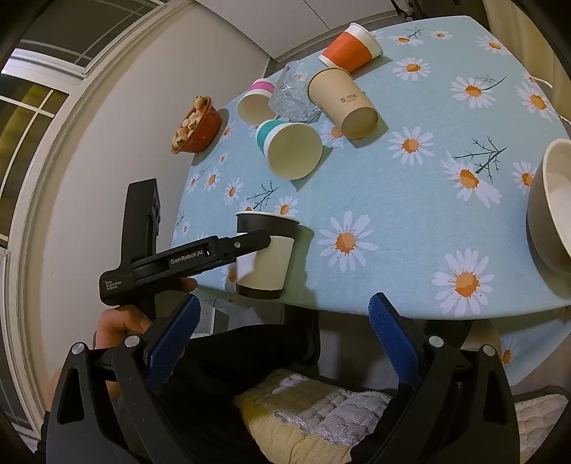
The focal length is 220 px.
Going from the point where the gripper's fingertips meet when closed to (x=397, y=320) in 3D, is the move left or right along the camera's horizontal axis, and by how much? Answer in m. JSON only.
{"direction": "right", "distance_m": 0.049}

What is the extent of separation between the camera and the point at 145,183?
0.18 metres

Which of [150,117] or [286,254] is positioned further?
[150,117]

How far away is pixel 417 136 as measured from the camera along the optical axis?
0.19 meters

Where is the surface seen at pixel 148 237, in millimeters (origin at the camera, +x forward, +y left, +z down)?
(171, 121, 0)

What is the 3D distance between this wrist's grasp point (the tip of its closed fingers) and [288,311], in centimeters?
59.0

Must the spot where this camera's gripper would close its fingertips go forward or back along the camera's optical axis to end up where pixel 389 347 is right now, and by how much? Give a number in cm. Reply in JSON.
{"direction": "back", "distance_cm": 4.7}

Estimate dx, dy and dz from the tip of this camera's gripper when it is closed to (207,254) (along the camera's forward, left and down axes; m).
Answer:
(0.037, 0.061, -0.023)

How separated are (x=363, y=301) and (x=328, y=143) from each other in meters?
0.20

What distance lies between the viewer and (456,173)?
0.517ft

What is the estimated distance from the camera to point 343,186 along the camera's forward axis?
0.24m

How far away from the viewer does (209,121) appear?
0.48 metres

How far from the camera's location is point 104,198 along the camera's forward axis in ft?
1.86

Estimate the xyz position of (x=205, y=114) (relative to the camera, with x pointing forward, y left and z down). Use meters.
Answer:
(0.451, 0.188, -0.300)

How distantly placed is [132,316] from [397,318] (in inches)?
7.56

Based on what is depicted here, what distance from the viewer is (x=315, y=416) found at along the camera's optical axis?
0.987 ft

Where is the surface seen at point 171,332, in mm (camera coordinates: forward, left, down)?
(78, 47, 40)

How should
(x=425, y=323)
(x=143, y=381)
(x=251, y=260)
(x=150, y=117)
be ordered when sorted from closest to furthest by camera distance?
(x=143, y=381), (x=251, y=260), (x=425, y=323), (x=150, y=117)

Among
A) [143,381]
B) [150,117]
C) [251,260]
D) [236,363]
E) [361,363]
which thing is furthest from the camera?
[150,117]

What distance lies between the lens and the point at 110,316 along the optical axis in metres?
0.14

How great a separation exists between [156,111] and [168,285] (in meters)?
0.89

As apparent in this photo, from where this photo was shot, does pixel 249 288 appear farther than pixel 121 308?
Yes

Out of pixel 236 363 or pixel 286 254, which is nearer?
pixel 286 254

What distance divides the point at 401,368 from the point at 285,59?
181.2cm

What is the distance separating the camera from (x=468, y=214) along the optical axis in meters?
0.14

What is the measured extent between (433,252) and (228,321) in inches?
36.66

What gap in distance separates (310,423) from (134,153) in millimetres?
963
